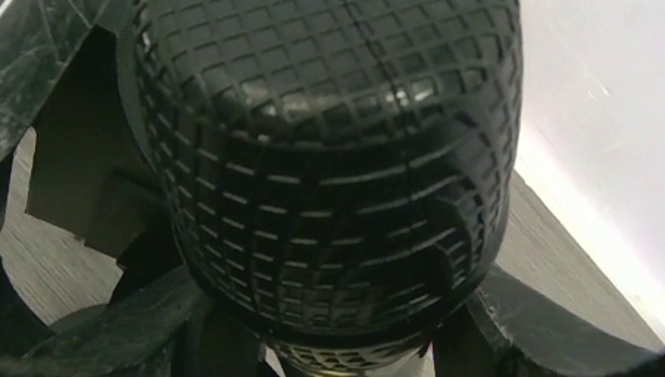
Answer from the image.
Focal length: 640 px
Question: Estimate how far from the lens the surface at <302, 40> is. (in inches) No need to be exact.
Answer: 3 in.

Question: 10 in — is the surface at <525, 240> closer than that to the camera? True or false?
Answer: False.

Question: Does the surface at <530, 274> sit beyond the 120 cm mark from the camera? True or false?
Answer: False.

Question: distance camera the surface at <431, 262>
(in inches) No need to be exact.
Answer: 3 in.

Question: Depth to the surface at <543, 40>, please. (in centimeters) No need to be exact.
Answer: 52 cm.

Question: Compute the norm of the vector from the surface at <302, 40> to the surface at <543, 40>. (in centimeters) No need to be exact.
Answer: 50 cm.

